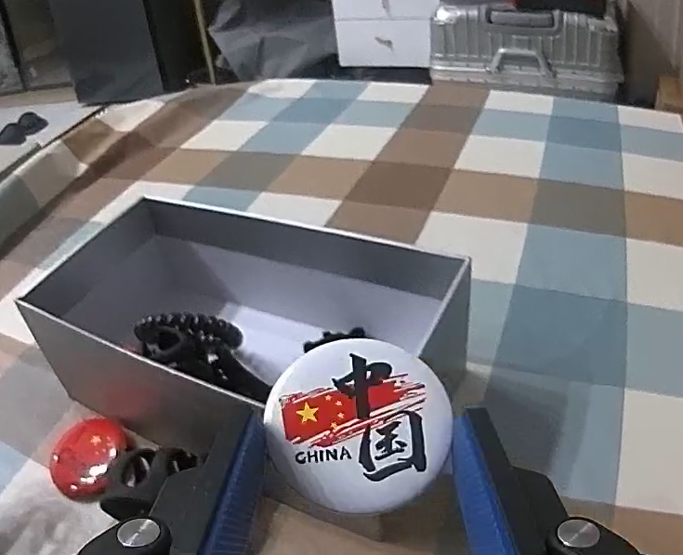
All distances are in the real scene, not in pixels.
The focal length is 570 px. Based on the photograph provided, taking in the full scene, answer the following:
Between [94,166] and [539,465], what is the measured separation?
447 mm

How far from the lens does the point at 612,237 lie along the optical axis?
331 millimetres

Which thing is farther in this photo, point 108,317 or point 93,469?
point 108,317

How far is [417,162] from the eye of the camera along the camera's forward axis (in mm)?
433

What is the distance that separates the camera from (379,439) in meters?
0.117

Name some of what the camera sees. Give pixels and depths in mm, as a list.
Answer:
- round white badge [360, 429]: 118 mm
- red badge [90, 456]: 234 mm

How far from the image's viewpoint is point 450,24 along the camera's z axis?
1.307m

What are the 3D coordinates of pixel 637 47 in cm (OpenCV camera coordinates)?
(79.1, -62.0, 130.7)

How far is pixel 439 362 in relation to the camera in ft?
0.695

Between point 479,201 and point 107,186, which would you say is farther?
point 107,186

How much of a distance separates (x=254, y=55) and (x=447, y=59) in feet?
2.531

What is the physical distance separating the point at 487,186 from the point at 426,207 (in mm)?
51

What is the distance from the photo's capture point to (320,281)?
0.272m

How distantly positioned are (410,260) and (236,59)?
5.945 feet

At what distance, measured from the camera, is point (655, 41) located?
50.19 inches

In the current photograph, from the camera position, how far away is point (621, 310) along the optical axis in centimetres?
28.0

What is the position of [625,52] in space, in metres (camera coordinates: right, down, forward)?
(0.764, -0.609, 1.326)

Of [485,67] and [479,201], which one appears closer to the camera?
[479,201]
